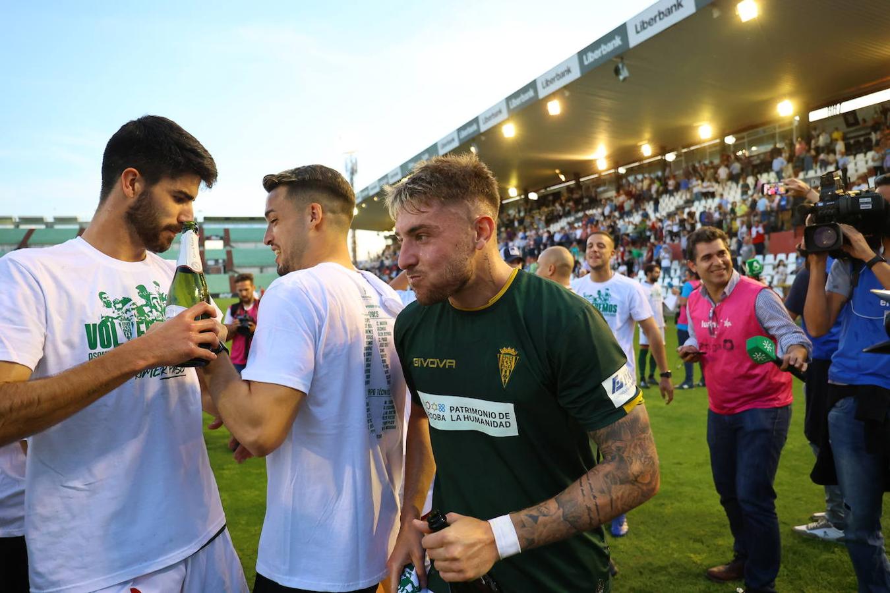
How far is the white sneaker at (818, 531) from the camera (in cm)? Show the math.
Edge pixels: (793, 526), (843, 539)
True size across the line of sight ≈ 38.6 cm
Apparent size = √((843 - 793)² + (539 - 526)²) = 52 px
Focal length ≈ 550 px
Distance = focal length × true size / apparent size = 550 × 38.6 / 52 = 408.3 cm
